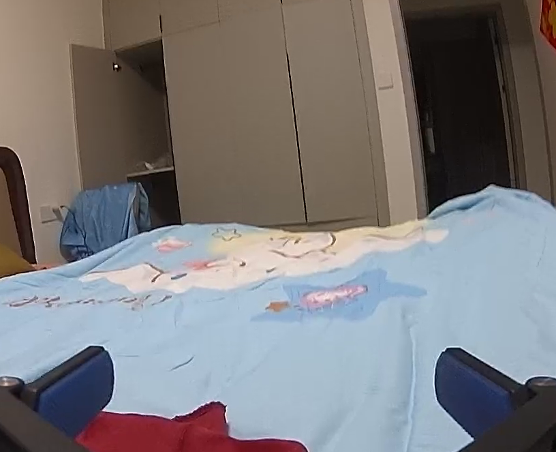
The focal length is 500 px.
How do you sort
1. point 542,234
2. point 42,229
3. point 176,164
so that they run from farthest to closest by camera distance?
point 176,164 → point 42,229 → point 542,234

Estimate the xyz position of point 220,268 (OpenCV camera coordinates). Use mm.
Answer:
(-149, 109, 1301)

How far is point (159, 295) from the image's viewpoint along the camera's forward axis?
1.051 m

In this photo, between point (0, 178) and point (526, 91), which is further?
point (526, 91)

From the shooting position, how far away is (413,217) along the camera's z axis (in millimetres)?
2853

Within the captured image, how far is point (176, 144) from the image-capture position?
10.411 feet

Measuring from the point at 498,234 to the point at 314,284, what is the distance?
1.364 ft

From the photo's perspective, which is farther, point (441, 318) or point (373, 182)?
point (373, 182)

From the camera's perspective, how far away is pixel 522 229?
98.6 centimetres

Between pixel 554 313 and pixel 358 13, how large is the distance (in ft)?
8.645

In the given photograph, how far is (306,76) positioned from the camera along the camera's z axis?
9.558 ft

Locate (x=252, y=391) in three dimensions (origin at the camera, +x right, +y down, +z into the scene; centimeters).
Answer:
(-2.7, 17.5, 51.5)

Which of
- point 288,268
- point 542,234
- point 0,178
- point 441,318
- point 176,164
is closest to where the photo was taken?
point 441,318

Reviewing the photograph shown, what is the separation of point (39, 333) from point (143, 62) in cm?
306.1

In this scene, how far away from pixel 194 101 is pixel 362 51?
1.093 m

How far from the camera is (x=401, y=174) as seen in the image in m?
2.846

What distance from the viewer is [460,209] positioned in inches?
60.24

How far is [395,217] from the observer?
288.0 centimetres

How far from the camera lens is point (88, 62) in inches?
121.43

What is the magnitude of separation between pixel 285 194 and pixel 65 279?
1.863 metres

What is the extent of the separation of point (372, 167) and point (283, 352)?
2.374 meters

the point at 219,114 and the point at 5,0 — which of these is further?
the point at 219,114

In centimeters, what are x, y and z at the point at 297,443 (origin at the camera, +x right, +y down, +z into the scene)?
(1.4, 15.5, 33.7)
